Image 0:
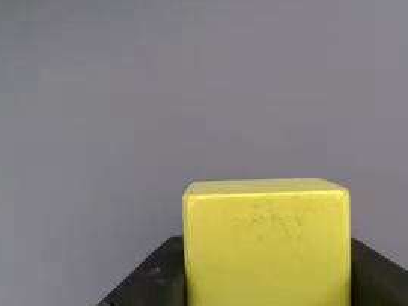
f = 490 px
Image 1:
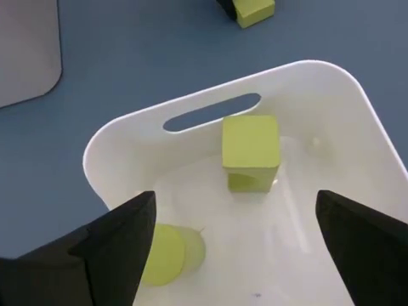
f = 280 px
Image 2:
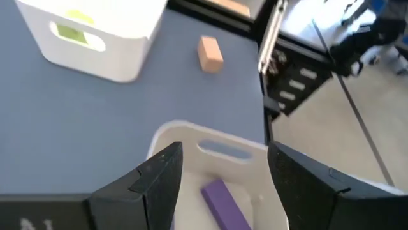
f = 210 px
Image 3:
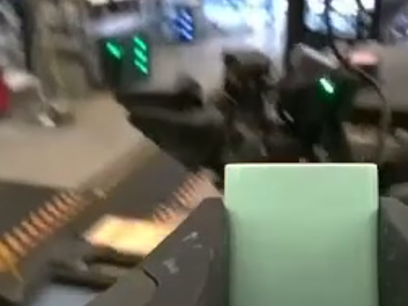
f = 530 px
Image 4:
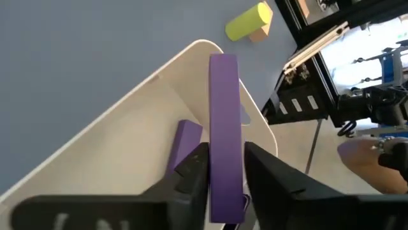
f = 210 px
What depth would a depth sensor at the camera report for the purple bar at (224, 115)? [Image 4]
about 0.093 metres
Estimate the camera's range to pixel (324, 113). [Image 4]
about 0.542 metres
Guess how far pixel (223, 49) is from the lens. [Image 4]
about 0.295 metres
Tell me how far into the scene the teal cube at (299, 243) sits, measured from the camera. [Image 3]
about 0.100 metres
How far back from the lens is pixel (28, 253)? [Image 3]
about 2.291 metres
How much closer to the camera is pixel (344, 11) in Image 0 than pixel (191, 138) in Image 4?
0.074 metres
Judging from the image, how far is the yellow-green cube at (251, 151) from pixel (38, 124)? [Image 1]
about 0.199 metres
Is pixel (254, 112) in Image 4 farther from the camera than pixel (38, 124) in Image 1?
no
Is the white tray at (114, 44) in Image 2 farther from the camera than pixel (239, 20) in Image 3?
no
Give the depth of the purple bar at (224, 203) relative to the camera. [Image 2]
about 0.209 metres
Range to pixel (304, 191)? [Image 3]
about 0.101 metres
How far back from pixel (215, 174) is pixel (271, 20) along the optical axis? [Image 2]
about 0.182 metres
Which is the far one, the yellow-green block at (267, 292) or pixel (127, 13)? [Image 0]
pixel (127, 13)
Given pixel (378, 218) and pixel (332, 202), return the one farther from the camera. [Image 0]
pixel (378, 218)
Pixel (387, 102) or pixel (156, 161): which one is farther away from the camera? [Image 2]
pixel (387, 102)
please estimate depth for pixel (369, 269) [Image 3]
about 0.098 metres
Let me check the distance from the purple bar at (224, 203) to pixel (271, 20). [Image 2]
about 0.362 metres
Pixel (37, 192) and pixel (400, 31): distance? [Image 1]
about 0.322 metres
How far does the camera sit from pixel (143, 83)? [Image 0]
about 0.135 metres
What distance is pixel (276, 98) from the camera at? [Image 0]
about 0.137 metres
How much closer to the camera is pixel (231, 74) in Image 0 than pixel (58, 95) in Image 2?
0.101 metres
